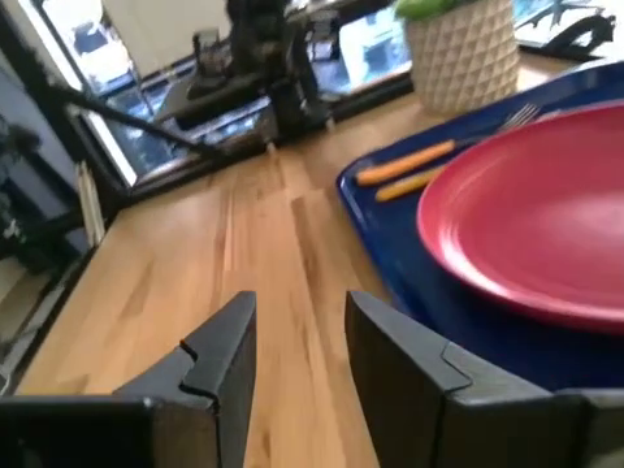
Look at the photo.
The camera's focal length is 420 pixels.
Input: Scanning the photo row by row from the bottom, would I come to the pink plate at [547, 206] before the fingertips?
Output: No.
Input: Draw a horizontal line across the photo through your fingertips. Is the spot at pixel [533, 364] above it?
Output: No.
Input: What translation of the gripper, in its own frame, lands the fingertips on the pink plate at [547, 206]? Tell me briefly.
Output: It's 21.1cm to the right, 3.9cm down and 22.2cm forward.
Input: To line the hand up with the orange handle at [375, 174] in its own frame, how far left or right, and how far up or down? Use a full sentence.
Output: It's 11.3cm to the right and 4.9cm down in the gripper's frame.
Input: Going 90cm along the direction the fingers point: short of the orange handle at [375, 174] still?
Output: No.
